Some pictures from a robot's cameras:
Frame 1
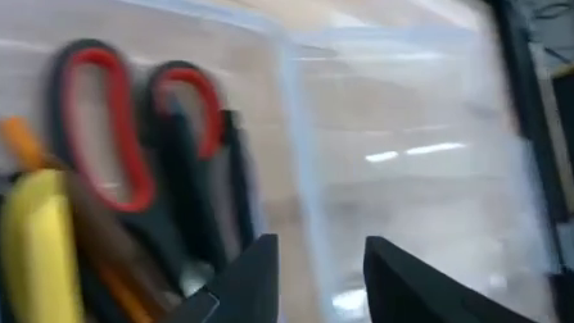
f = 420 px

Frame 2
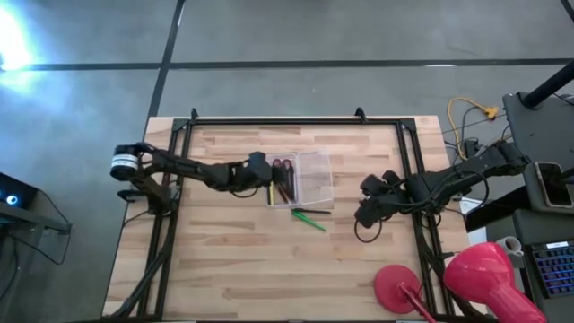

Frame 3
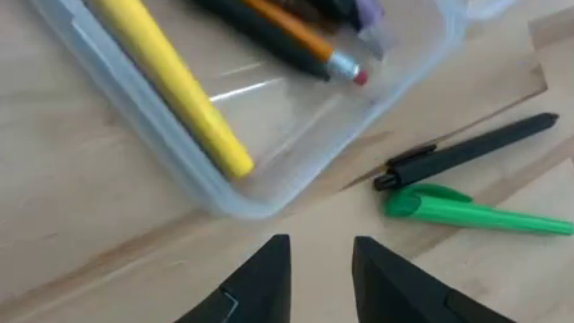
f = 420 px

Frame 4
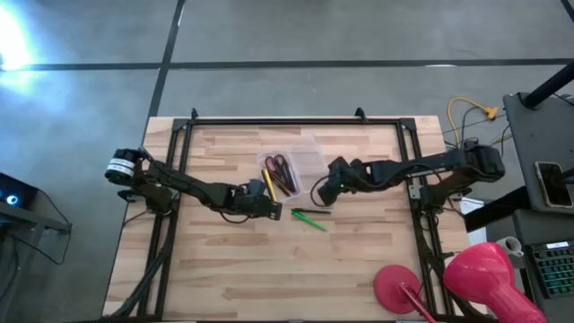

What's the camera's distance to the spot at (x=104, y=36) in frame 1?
0.175 metres.
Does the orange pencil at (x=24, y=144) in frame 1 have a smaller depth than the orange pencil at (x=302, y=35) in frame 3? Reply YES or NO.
YES.
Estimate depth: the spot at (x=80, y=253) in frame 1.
0.142 metres.
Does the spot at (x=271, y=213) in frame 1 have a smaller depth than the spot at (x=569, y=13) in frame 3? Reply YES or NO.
YES.
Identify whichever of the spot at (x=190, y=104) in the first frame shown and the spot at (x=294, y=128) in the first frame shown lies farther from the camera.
The spot at (x=294, y=128) in the first frame shown.
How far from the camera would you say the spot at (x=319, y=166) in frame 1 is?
0.245 metres.
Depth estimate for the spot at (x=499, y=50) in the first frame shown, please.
0.520 metres.
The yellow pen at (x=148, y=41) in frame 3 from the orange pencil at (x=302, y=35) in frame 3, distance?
0.061 metres.
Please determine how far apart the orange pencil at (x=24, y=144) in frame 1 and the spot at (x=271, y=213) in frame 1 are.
0.114 metres.
